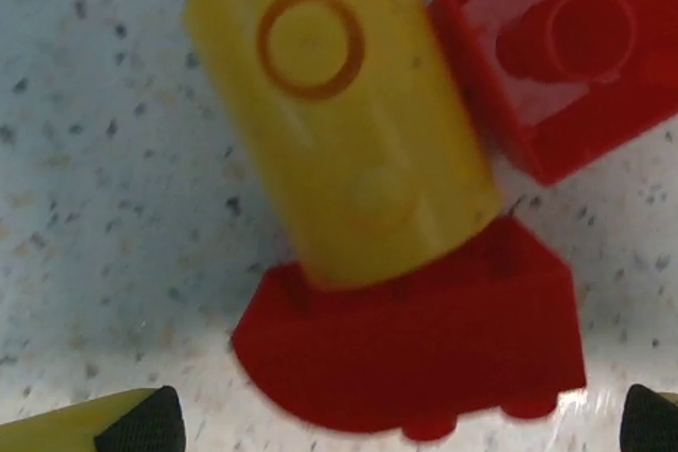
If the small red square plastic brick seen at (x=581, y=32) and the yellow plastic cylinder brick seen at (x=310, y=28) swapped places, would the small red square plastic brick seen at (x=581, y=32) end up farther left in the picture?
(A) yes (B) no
(A) yes
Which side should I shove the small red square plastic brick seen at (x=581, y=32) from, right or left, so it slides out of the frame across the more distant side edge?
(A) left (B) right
(B) right
